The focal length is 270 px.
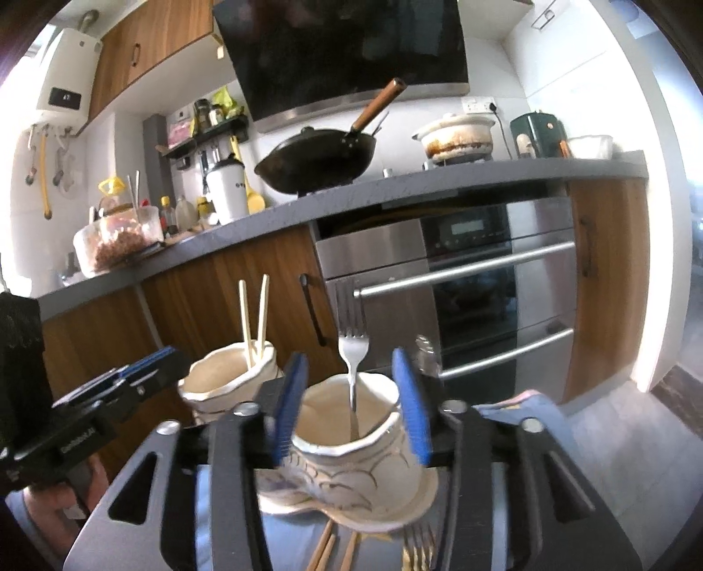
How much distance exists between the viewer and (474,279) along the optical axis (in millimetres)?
510

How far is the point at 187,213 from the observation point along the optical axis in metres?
0.917

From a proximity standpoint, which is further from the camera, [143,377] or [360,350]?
[360,350]

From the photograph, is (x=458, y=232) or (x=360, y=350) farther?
(x=458, y=232)

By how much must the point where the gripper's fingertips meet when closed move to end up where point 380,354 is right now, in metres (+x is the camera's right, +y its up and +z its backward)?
(0.059, -0.099, -0.428)

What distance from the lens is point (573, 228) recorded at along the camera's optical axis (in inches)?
18.44

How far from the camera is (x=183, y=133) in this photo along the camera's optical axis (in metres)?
0.860

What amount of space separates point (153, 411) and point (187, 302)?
0.968ft

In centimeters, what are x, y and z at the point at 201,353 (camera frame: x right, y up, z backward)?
(-36.6, -15.4, -57.5)

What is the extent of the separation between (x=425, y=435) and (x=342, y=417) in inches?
5.30

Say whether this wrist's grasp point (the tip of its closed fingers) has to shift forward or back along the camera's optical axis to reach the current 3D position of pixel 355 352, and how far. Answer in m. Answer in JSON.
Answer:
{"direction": "forward", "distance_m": 0.073}

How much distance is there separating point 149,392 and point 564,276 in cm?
73.7

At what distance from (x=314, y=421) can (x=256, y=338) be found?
1.357 feet

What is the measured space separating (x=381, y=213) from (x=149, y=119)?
4.213ft

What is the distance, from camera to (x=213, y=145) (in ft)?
3.010

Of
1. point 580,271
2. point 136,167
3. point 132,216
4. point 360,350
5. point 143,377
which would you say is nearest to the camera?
point 143,377

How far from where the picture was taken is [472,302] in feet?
1.716

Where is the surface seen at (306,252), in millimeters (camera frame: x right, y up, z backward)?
(-86, 72, -507)

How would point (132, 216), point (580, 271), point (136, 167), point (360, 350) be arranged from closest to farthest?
point (360, 350) → point (132, 216) → point (580, 271) → point (136, 167)

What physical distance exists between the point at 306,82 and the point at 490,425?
1.125 m

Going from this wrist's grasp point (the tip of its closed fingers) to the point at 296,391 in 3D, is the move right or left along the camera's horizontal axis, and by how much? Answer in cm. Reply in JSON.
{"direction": "left", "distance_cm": 2.2}

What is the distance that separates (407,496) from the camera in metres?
0.149

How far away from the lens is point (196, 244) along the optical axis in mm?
480

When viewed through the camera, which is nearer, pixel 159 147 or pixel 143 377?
pixel 143 377

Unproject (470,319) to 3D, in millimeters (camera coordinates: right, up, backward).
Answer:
(250, -61, -533)

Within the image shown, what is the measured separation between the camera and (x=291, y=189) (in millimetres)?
712

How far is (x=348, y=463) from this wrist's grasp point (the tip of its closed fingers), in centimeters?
6.1
